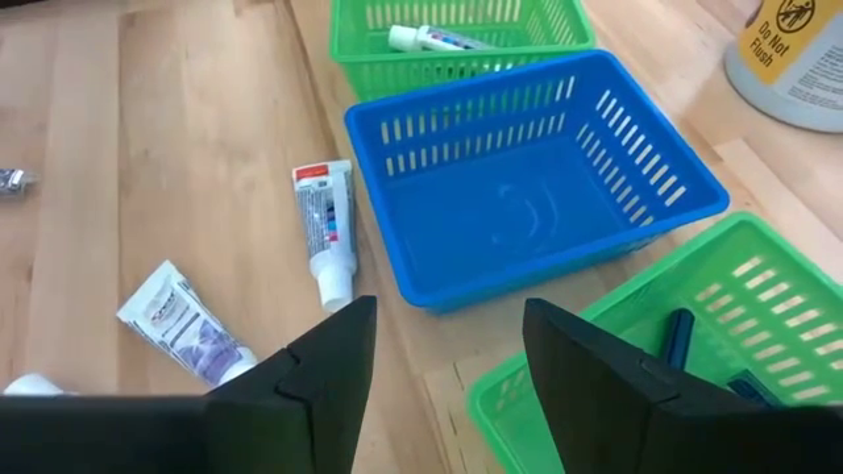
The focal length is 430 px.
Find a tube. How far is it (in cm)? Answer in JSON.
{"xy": [323, 183], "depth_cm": 26.1}
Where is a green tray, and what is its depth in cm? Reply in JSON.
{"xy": [759, 295], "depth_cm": 19.5}
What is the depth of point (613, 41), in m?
0.329
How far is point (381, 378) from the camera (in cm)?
20.8
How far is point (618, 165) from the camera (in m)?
0.243
